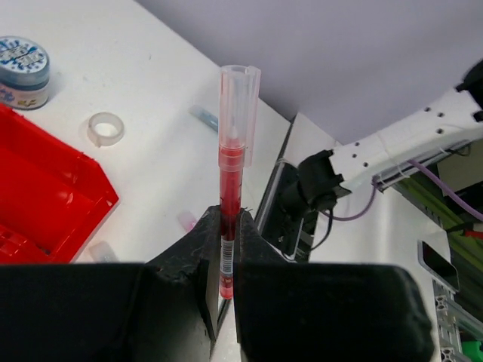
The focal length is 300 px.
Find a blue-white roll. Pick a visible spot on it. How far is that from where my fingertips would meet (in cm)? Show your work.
Where the fingertips would meet: at (229, 216), depth ≈ 14.9 cm
Blue-white roll: at (24, 59), depth ≈ 37.1 cm
Forward = object depth − fingertip depth = 37.1 − 14.9 = 22.2 cm
Right of the fingertips ≈ -26.9 cm
Down from the fingertips ≈ -17.3 cm
Distance = √(forward² + right² + down²) = √(22.2² + (-26.9)² + (-17.3)²) = 38.9 cm
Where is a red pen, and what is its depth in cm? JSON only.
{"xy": [240, 81], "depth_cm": 10.0}
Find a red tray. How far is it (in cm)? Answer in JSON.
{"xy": [57, 194], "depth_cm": 38.1}
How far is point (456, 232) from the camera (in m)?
0.895
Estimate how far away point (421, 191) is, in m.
2.869
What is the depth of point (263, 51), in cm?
68.2
